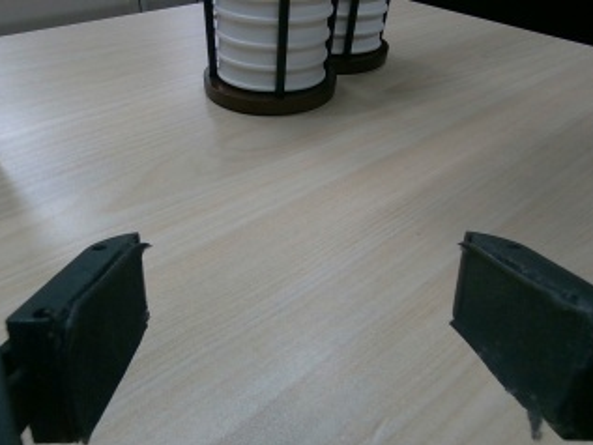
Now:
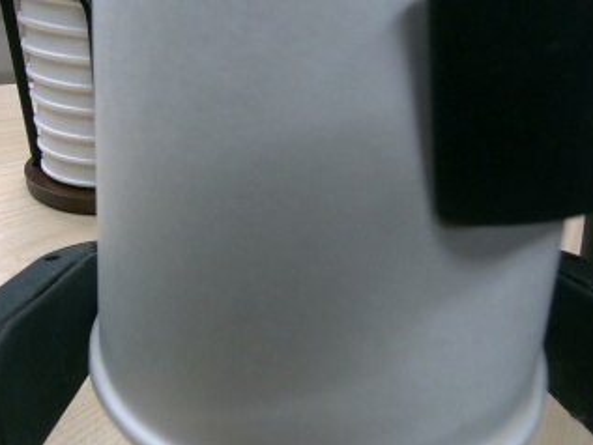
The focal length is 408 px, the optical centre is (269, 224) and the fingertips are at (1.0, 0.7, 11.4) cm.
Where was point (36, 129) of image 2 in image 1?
[214, 43]
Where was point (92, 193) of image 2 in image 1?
[272, 95]
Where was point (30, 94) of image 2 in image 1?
[214, 9]
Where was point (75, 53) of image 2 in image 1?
out of view
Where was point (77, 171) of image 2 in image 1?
[256, 76]
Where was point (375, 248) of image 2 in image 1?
out of view
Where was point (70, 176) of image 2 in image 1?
[248, 82]
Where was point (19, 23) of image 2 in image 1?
out of view
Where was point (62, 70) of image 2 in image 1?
out of view
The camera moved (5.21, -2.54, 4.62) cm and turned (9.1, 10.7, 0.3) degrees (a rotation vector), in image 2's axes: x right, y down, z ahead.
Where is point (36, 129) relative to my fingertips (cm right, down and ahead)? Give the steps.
Same point in image 1: (214, 43)
Lens distortion: small
With the camera's turn undone = (214, 43) rotated by (-9.1, -10.7, -0.3) degrees = (138, 111)
Disparity in x = 138 - 36 = 102 px
Pixels from centre = 138 - 269 = -131 px
Depth = (focal length * move right - pixels from centre * move ahead) / disparity = (408 * 5.21 - (-131) * 4.62) / 102 = (2125.68 - (-605.22)) / 102 = 2730.9 / 102 = 26.8 cm
Right of the camera = (x - centre x) * depth / focal length = (36 - 269) * 26.8 / 408 = -15.3 cm
Down from the camera = (y - centre y) * depth / focal length = (129 - 224) * 26.8 / 408 = -6.2 cm
From the fingertips = (right, down, depth) - fingertips = (-15.3, -6.2, 26.8) - (1.0, 0.7, 11.4) = (-16.3, -6.9, 15.4) cm
Between the fingers? no
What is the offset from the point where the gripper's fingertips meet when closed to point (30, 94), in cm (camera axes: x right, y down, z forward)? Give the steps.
Same point in image 1: (214, 9)
Lens distortion: small
With the camera's turn undone = (214, 9) rotated by (-9.1, -10.7, -0.3) degrees = (139, 80)
Disparity in x = 139 - 30 = 109 px
Pixels from centre = 139 - 269 = -130 px
Depth = (focal length * move right - pixels from centre * move ahead) / disparity = (408 * 5.21 - (-130) * 4.62) / 109 = (2125.68 - (-600.6)) / 109 = 2726.28 / 109 = 25.0 cm
Right of the camera: about -14.8 cm
Down from the camera: about -8.1 cm
From the fingertips = (right, down, depth) - fingertips = (-14.8, -8.1, 25.0) - (1.0, 0.7, 11.4) = (-15.8, -8.8, 13.6) cm
Between the fingers? no
